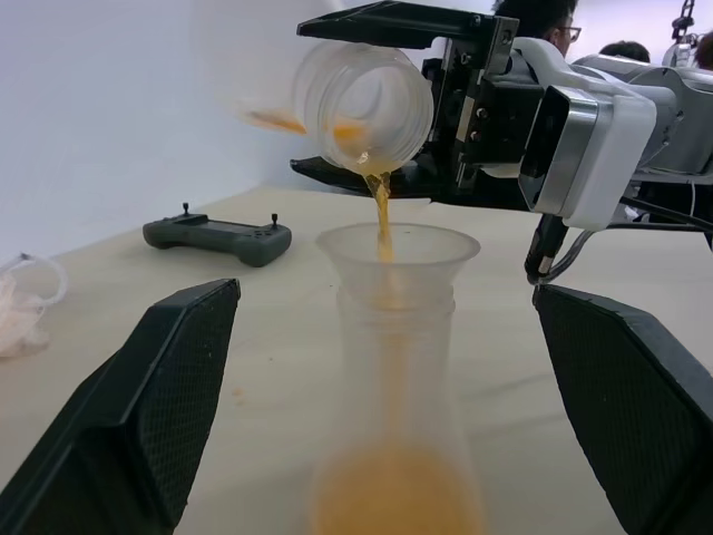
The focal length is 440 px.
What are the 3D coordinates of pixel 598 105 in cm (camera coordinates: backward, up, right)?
(-15.0, 5.7, 8.4)

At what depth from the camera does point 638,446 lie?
6.7 centimetres

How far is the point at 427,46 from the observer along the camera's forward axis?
17.8 centimetres

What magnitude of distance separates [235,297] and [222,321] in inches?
0.39

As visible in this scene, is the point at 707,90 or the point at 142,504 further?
the point at 707,90

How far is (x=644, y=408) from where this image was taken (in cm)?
6.6

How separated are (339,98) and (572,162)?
0.093 m

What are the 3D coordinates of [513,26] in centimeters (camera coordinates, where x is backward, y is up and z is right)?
(-17.4, 9.7, 6.3)

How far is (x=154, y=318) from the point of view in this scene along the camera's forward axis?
72 millimetres

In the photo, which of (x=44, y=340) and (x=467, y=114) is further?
(x=44, y=340)

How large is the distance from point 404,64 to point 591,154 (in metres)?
0.077

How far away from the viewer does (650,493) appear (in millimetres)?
65

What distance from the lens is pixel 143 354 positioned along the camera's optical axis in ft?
0.210

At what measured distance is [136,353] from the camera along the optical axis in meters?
0.064

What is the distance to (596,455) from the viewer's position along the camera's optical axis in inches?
3.03

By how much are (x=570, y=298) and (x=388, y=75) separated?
0.124 meters

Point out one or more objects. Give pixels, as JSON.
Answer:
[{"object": "funnel", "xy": [384, 239]}]
